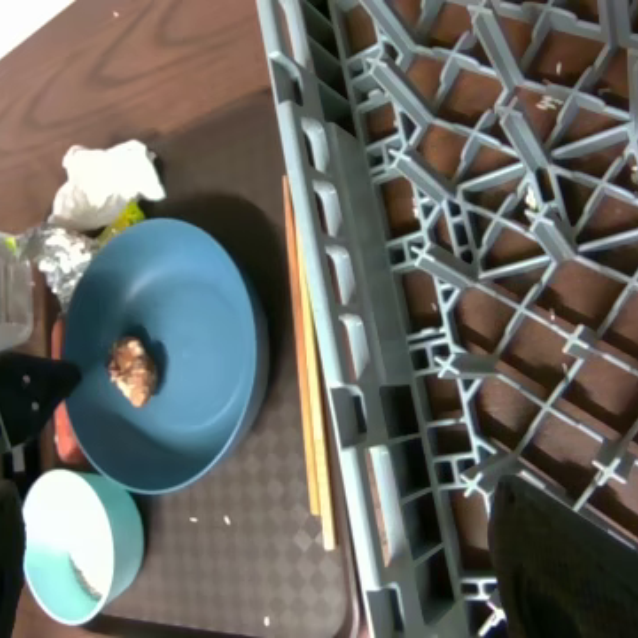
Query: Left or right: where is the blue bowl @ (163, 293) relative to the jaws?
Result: left
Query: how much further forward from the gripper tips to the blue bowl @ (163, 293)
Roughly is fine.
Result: roughly 38 cm
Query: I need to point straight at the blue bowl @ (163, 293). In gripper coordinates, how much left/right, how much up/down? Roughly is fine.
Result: left by 8 cm; down by 11 cm
